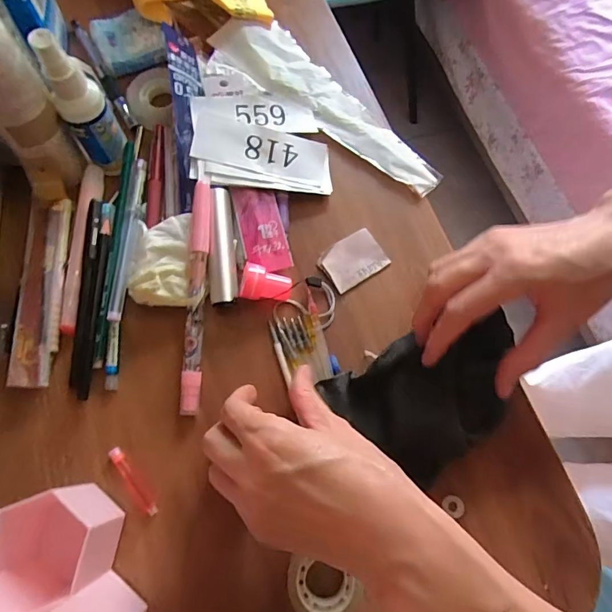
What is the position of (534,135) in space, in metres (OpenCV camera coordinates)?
(0.517, -0.384, 0.970)

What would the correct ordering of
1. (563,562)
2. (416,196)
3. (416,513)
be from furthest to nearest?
(416,196), (563,562), (416,513)

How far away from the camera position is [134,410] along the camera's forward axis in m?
0.31

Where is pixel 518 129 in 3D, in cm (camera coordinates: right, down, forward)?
(49.9, -41.5, 100.7)

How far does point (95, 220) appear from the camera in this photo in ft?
1.07

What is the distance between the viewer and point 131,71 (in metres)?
0.41

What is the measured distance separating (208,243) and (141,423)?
0.460 feet

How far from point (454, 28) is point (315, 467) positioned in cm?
120.7

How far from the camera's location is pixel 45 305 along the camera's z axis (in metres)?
0.32

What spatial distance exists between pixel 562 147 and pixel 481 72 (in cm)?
29.5

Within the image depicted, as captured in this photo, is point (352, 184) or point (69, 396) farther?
point (352, 184)

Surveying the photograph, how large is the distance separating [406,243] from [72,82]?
0.27 meters

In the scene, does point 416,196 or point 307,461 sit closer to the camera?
point 307,461

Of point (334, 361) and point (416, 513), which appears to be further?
point (334, 361)

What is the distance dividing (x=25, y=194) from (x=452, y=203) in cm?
126.9

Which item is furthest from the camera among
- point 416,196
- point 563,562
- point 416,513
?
point 416,196

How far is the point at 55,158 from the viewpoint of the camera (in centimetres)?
33.1

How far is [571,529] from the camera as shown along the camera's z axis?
29.3cm

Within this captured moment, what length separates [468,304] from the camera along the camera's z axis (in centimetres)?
27.0

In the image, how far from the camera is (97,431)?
0.31 meters

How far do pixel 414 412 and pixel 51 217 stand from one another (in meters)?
0.31

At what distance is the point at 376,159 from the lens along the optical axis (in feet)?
1.22

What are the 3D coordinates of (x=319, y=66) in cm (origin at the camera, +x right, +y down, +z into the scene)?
(1.3, -23.1, 41.5)
